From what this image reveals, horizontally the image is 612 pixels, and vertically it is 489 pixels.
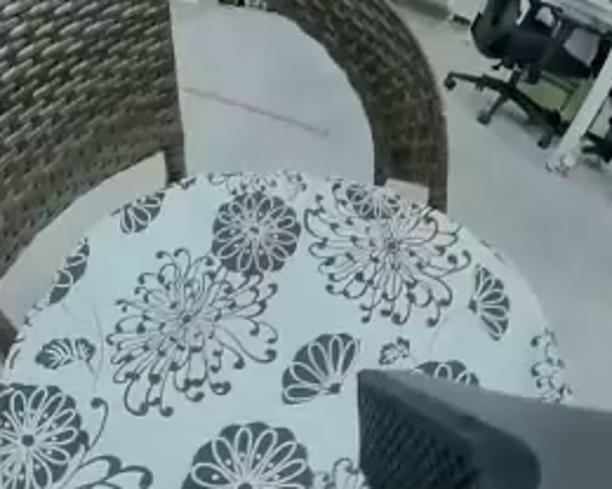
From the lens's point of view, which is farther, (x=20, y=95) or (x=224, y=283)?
(x=224, y=283)

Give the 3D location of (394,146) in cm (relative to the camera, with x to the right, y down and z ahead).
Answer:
(9.1, -9.6, 36.2)

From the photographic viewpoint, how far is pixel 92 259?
238mm

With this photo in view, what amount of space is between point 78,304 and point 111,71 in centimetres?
17.7

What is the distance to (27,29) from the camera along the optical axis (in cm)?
14.0

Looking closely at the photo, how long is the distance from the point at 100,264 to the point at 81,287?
24mm

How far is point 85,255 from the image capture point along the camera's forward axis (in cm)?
23.7

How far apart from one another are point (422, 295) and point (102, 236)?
0.867ft

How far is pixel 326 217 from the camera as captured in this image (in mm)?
335

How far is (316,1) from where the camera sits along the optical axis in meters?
0.287

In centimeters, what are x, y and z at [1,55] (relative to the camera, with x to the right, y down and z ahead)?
(-16.2, -10.7, 13.0)

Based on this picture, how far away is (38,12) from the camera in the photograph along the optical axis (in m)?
0.143

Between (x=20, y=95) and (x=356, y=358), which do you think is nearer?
(x=20, y=95)

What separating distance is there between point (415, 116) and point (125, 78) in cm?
26.8

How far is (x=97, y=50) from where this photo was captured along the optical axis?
0.632 feet

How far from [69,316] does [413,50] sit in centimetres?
37.4

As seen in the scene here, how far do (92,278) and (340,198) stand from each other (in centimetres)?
23.6

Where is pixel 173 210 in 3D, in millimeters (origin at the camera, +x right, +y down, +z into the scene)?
(-111, -28, 285)

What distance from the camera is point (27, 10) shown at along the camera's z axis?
135 millimetres

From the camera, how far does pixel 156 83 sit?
0.253 m
